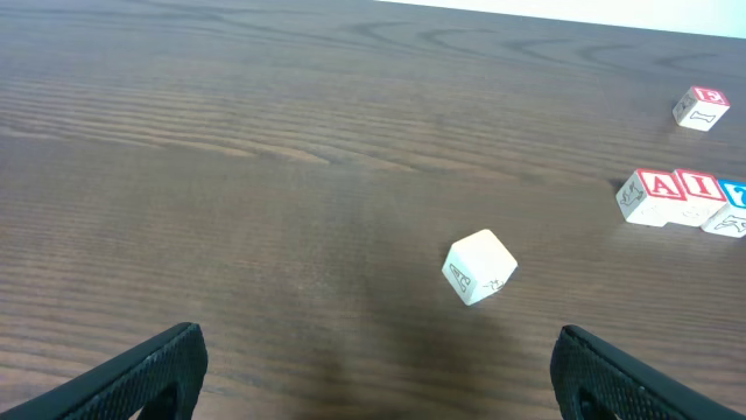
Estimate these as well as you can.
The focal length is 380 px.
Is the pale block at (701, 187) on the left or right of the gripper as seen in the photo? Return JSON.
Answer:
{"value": "right"}
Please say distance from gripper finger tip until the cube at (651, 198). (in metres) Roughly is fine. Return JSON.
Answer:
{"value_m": 0.27}
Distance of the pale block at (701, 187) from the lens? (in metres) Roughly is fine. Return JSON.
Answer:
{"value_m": 0.28}
